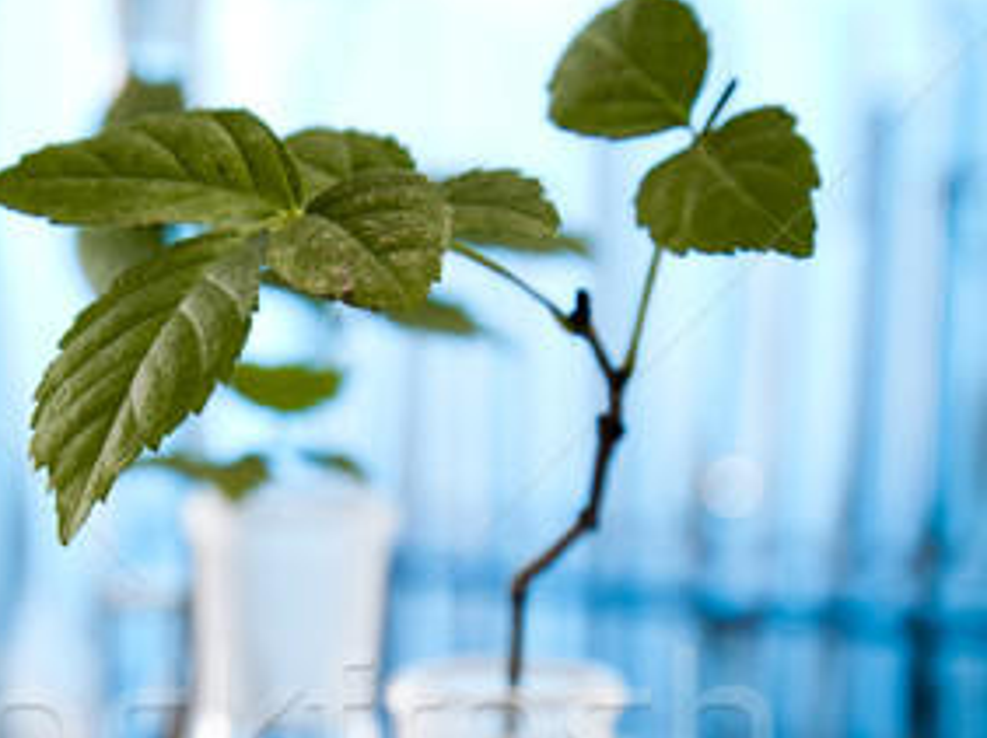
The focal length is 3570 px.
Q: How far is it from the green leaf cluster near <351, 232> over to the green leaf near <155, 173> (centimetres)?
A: 2.7
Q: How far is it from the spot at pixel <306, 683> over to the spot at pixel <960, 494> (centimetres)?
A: 25.5
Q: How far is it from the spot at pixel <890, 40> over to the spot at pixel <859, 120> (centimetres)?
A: 2.0
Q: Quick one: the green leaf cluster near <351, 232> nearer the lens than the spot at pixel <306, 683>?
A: Yes
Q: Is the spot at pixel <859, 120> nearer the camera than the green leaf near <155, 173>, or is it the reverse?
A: green leaf near <155, 173>
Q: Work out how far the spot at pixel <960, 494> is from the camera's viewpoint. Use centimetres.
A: 80.5
